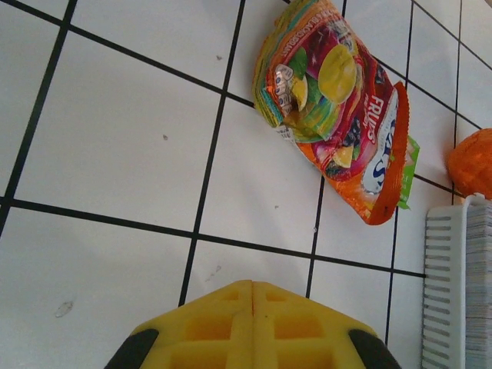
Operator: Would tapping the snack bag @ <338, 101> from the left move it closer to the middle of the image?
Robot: no
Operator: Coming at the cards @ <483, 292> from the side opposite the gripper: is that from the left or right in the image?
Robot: right
